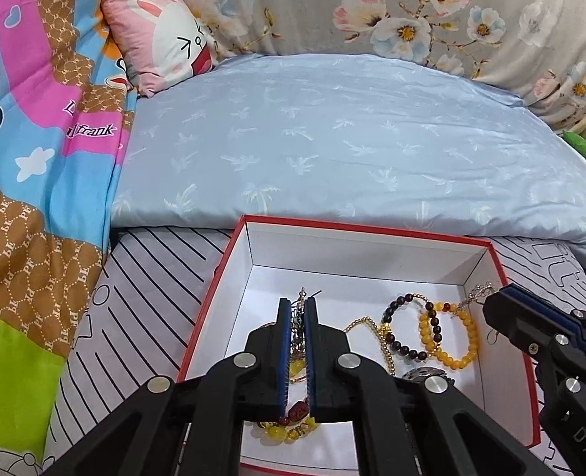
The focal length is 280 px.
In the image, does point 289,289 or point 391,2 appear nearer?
point 289,289

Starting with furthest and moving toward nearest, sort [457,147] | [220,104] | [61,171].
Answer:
[220,104], [457,147], [61,171]

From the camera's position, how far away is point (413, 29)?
0.71 meters

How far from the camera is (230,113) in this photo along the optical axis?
0.46 meters

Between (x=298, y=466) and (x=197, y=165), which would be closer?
(x=298, y=466)

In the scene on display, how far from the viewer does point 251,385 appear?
73 mm

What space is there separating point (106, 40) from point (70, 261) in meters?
0.61

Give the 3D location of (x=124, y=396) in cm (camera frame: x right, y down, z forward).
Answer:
(-13.7, 12.9, 17.0)

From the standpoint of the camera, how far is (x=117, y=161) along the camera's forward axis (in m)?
0.34

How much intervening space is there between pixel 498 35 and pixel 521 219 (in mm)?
910

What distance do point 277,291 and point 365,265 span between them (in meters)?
0.08

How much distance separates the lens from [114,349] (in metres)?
0.20

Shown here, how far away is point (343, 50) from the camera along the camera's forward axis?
820mm

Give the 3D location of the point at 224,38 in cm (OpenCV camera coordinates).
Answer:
(-24.2, -69.5, 77.9)

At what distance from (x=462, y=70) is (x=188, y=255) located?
113.0cm

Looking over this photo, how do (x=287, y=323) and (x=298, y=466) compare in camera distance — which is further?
(x=298, y=466)

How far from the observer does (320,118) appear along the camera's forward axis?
1.485 ft

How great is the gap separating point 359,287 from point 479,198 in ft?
0.69

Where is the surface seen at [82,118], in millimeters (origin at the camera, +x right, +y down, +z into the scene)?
(-369, -206, 354)

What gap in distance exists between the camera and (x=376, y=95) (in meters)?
0.59

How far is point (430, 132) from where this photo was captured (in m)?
0.44

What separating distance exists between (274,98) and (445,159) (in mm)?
356

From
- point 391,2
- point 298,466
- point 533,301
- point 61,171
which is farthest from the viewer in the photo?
point 391,2
